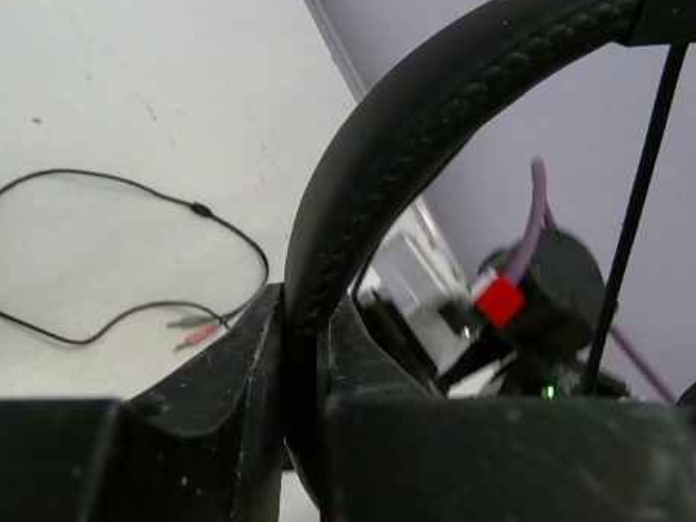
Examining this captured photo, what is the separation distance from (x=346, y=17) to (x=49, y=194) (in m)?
0.502

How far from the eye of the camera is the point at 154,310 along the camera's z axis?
0.547 m

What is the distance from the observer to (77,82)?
57.3cm

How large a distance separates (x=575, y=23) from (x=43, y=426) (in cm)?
9.2

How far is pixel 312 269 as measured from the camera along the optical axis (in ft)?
0.360

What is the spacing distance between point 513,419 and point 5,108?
0.604 meters

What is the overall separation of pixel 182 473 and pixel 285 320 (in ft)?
0.229

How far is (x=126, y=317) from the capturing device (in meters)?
0.531

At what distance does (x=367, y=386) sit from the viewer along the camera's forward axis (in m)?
0.085

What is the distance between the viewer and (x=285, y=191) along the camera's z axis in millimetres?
670

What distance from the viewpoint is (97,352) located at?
1.664 ft

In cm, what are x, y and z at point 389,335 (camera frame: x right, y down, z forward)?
(2.2, 4.0, 32.9)

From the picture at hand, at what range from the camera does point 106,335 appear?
516mm

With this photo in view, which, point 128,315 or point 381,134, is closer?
point 381,134

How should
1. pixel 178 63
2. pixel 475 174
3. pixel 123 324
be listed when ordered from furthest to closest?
pixel 475 174 → pixel 178 63 → pixel 123 324

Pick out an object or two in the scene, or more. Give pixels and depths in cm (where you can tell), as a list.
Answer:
- headband (372, 166): 10.1 cm
- thin black cable (79, 180)

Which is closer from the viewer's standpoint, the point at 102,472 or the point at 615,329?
the point at 102,472

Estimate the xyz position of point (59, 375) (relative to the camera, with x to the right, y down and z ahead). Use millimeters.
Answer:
(-235, 93, 486)
